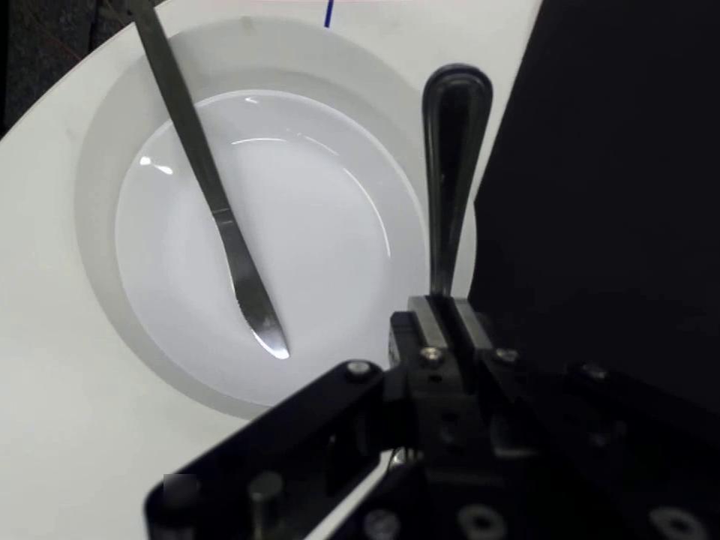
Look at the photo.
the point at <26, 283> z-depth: 15.0in
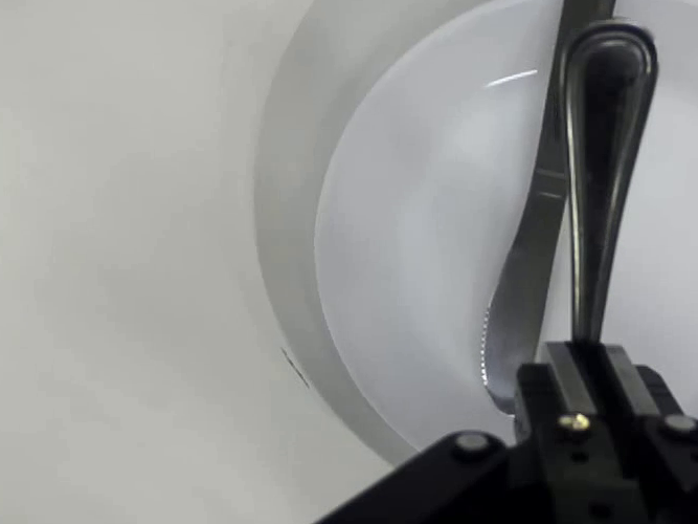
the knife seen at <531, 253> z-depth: 10.2in
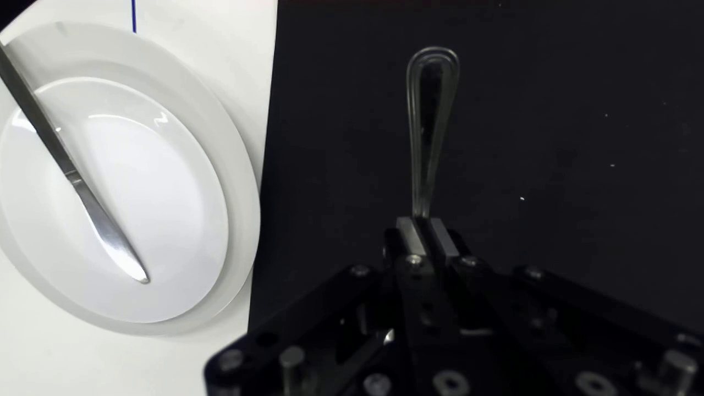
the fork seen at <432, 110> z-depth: 6.6in
